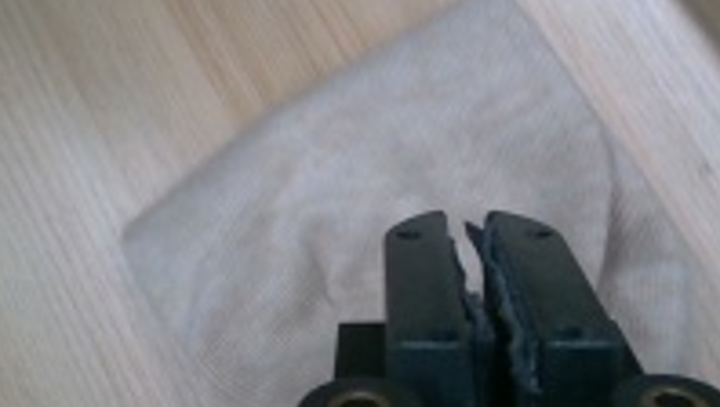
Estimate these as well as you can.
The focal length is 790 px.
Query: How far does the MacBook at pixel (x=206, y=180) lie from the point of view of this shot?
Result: Not visible.
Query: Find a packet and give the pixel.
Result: Not found.
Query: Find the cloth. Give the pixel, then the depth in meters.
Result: (x=358, y=205), 0.162 m
